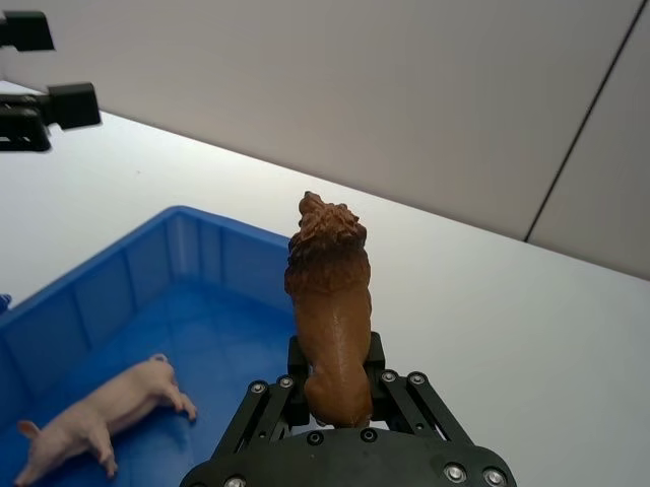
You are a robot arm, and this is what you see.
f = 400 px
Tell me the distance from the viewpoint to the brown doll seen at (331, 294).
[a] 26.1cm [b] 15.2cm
b
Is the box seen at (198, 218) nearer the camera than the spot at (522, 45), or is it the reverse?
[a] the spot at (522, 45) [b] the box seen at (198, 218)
b
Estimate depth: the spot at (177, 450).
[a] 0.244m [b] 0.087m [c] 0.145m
a
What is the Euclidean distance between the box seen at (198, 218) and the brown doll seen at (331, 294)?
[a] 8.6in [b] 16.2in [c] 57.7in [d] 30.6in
a
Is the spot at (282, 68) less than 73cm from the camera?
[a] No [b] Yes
b
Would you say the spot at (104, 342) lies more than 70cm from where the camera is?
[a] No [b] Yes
a
